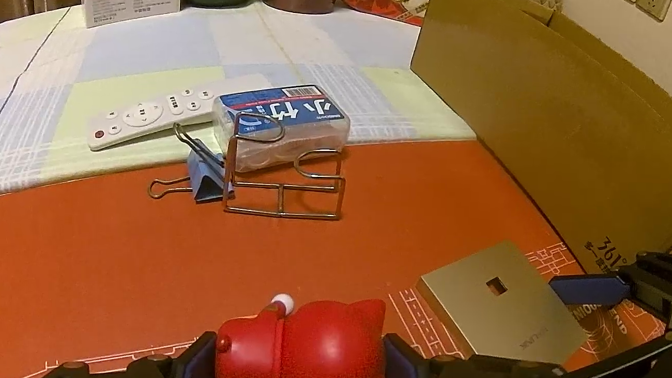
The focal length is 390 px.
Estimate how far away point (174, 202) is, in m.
0.221
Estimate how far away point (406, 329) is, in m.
0.189
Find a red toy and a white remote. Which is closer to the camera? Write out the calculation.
Red toy: at (319, 358), depth: about 12.2 cm
White remote: at (184, 106), depth: about 25.9 cm
Compare the depths: 12.2 < 25.9
Answer: red toy
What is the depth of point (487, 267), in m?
0.212
